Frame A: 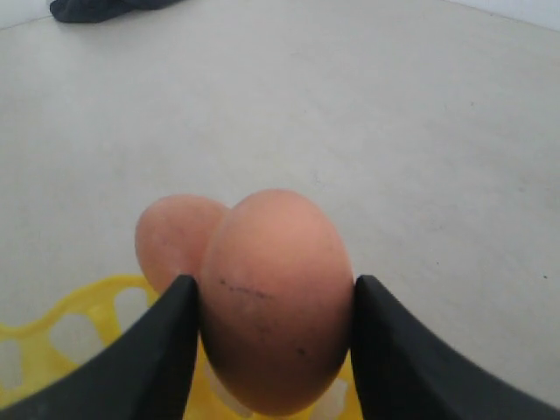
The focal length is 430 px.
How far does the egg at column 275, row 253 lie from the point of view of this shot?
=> 0.101 m
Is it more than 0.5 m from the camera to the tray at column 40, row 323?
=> no
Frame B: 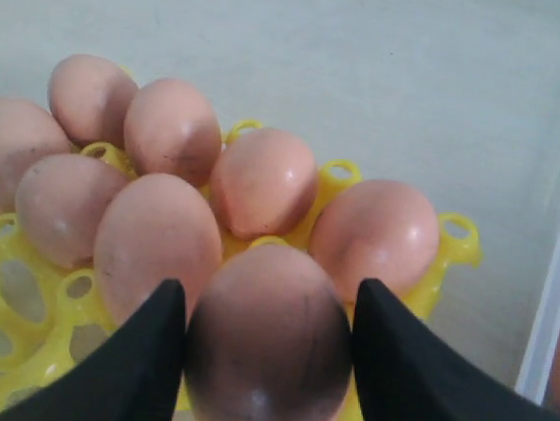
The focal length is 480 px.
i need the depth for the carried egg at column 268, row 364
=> 0.097 m
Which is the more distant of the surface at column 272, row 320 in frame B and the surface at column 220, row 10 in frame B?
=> the surface at column 220, row 10 in frame B
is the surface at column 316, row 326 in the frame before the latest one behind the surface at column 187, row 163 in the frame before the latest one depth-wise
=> no
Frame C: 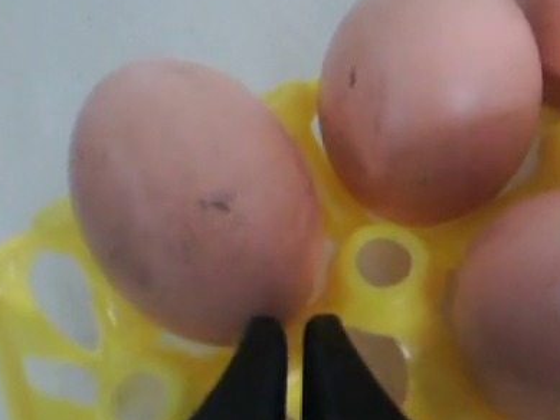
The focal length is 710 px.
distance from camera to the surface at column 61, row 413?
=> 0.144 m
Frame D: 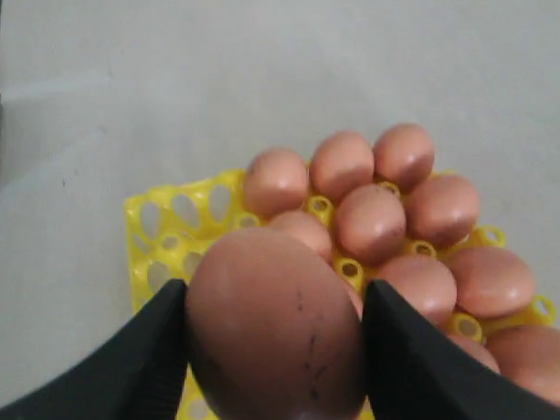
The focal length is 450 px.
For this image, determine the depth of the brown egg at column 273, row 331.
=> 0.094 m
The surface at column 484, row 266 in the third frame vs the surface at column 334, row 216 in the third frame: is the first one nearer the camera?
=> yes
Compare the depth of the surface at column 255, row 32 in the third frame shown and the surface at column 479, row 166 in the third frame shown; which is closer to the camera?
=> the surface at column 479, row 166 in the third frame shown
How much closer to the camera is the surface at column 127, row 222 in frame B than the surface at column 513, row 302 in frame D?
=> 0.079 m
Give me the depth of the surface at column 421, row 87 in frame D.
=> 0.455 m
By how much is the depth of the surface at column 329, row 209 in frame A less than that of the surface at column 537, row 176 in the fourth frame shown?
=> 0.136 m
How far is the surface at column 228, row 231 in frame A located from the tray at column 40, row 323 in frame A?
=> 0.156 m
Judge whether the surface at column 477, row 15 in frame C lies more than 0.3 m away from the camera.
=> no
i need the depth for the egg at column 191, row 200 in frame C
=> 0.114 m
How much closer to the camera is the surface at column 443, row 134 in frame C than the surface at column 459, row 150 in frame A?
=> 0.165 m
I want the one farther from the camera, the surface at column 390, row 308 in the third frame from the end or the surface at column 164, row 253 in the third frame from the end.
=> the surface at column 164, row 253 in the third frame from the end
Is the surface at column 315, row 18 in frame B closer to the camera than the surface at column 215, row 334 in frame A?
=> no
